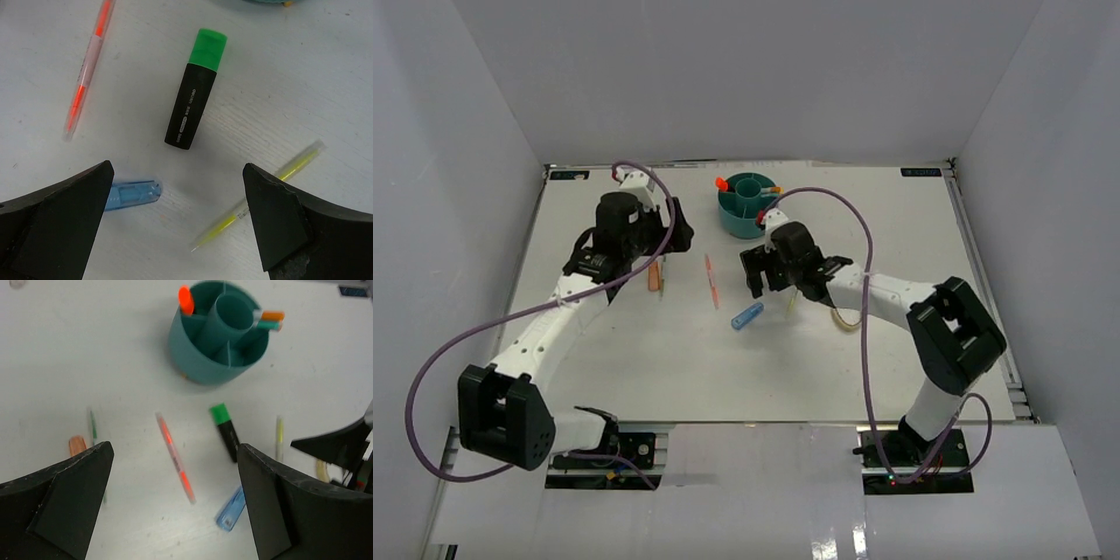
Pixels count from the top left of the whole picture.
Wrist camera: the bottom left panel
**From the fingertips, how far forward (along the gripper axis) is the orange-capped highlighter at x=186, y=301? Reply in plain English.**
Projected onto the approach axis, the distance from the fingertips to the orange-capped highlighter at x=186, y=301 comes to 23.4 centimetres.

**From the fingertips, how far forward (along the gripper axis) is the round teal organizer at x=218, y=338? Reply in plain English.**
Projected onto the approach axis, the distance from the fingertips to the round teal organizer at x=218, y=338 comes to 22.3 centimetres.

**From the fingertips, how far forward (along the gripper axis) is the green-capped black highlighter at x=226, y=430? Reply in plain English.**
Projected onto the approach axis, the distance from the fingertips to the green-capped black highlighter at x=226, y=430 comes to 15.6 centimetres.

**From the fingertips, how far forward (along the gripper axis) is the thin green pencil at x=94, y=433? Reply in plain English.**
Projected onto the approach axis, the distance from the fingertips to the thin green pencil at x=94, y=433 comes to 12.1 centimetres.

**hmm, the thin green pencil at x=94, y=433... left of my hand or right? Reply in plain English.**
With the gripper as reference, the thin green pencil at x=94, y=433 sits to the left.

**Is the robot's tool lined up with the round teal organizer at x=218, y=338, allowing 5 centimetres of error? (yes/no)**
No

